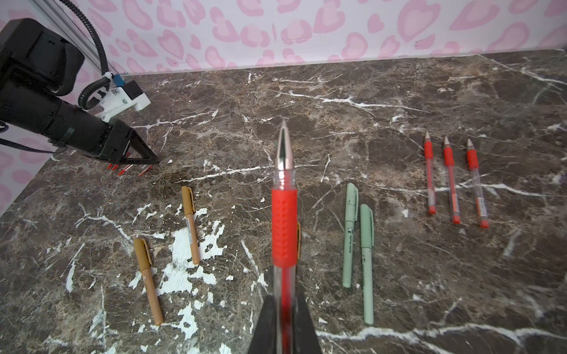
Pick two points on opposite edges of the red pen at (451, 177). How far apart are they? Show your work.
Actual size ≈ 13.5 cm
Endpoints: (446, 136), (457, 223)
Size in pixels = √((457 − 446)² + (223 − 136)²) = 88 px
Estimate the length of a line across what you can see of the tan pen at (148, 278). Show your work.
Actual size ≈ 13.3 cm
Endpoints: (139, 238), (160, 324)
Size in pixels = √((160 − 139)² + (324 − 238)²) = 89 px
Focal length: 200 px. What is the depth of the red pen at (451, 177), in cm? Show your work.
Distance = focal length × actual size ÷ size in pixels = 200 × 13.5 ÷ 88 = 30.7 cm
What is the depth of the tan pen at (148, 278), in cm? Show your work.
Distance = focal length × actual size ÷ size in pixels = 200 × 13.3 ÷ 89 = 29.9 cm
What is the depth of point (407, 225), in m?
0.278
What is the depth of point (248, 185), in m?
0.359
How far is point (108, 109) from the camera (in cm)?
33.9
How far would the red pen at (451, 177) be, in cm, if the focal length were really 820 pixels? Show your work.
Distance = focal length × actual size ÷ size in pixels = 820 × 13.5 ÷ 88 = 125.8 cm
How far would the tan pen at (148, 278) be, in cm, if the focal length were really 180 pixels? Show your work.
Distance = focal length × actual size ÷ size in pixels = 180 × 13.3 ÷ 89 = 26.9 cm
